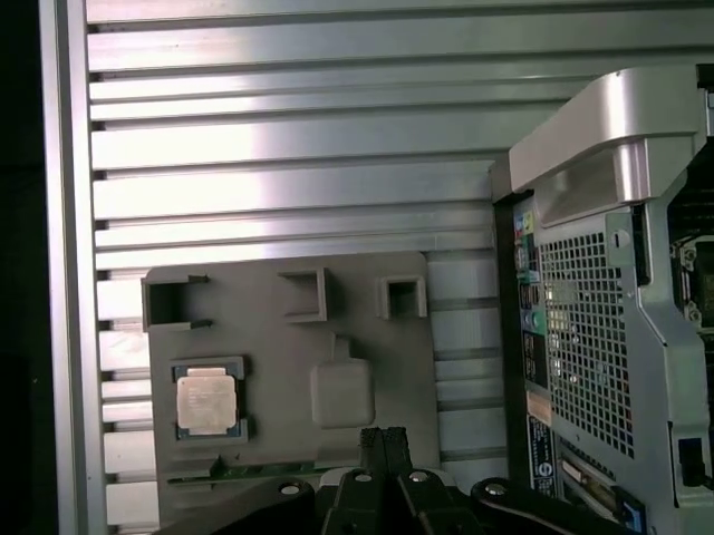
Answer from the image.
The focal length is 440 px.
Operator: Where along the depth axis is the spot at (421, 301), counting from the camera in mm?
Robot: 306
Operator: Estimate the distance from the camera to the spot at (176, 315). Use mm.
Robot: 338
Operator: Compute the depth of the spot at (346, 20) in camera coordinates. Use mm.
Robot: 354
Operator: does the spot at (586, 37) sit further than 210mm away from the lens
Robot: Yes.
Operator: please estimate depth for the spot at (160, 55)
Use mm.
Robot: 352
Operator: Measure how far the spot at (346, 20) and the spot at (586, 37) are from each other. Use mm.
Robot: 196
